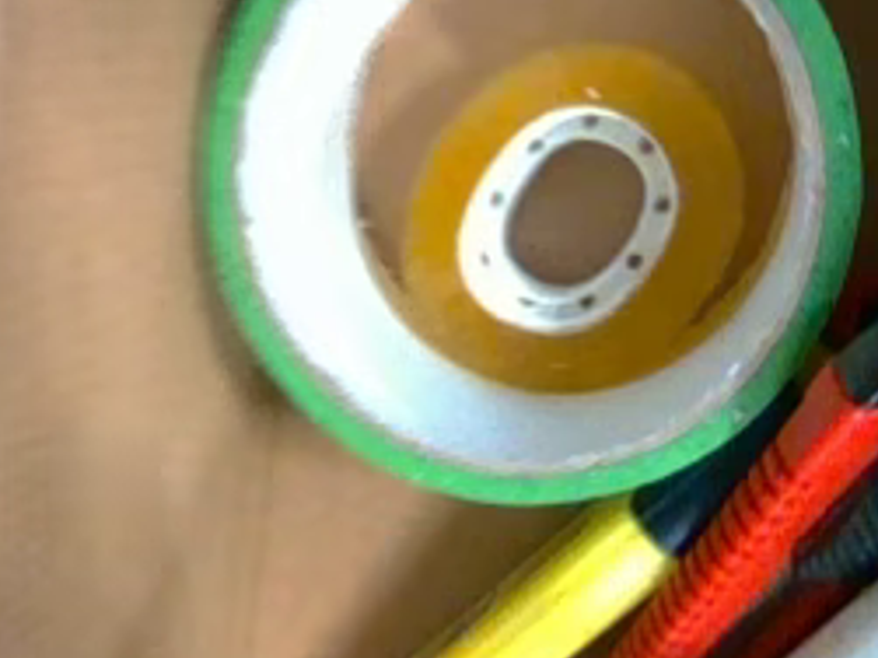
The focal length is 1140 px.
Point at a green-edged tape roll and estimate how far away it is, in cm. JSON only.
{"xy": [498, 446], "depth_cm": 17.5}
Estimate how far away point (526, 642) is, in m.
0.198
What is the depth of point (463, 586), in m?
0.230
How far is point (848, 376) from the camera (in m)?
0.143
